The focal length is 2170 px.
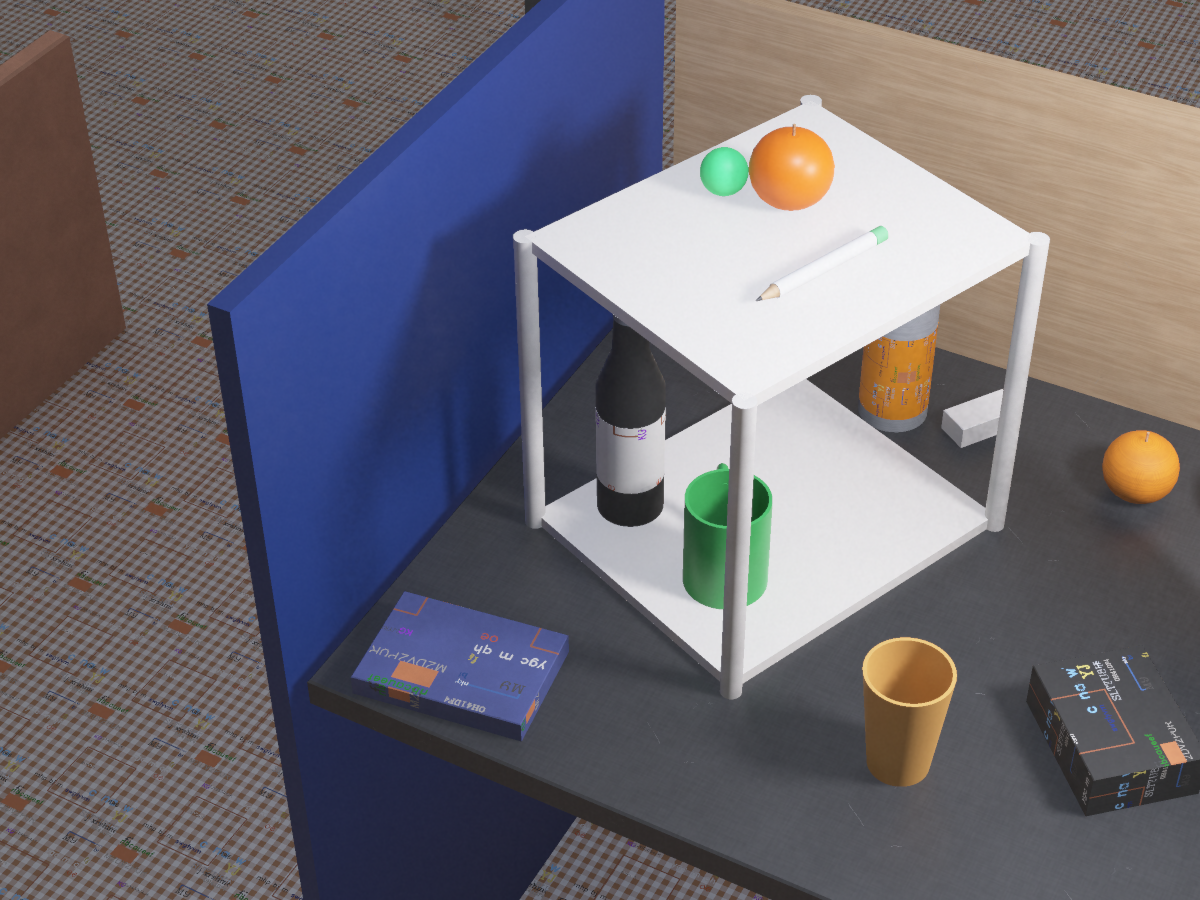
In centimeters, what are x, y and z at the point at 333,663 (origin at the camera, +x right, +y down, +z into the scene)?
(-22.3, 17.9, 181.7)

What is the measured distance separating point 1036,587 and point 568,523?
41.2 cm

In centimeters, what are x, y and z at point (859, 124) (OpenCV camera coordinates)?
(24.5, -30.7, 204.7)

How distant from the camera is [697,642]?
1.815 meters

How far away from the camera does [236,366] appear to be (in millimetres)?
1576

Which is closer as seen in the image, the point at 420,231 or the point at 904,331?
the point at 420,231

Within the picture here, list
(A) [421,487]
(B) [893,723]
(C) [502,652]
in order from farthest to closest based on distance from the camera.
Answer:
(A) [421,487]
(C) [502,652]
(B) [893,723]

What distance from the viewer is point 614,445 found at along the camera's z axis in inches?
73.28

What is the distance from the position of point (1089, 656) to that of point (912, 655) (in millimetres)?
164

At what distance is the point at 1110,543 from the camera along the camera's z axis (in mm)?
1917

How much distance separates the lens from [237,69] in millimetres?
3831

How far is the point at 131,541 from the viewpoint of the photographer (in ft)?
9.629

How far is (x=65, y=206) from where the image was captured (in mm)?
3052

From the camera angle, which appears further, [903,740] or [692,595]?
[692,595]

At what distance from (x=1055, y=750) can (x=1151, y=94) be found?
2.269m

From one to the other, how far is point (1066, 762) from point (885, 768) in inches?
5.67

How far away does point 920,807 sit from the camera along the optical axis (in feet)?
5.569
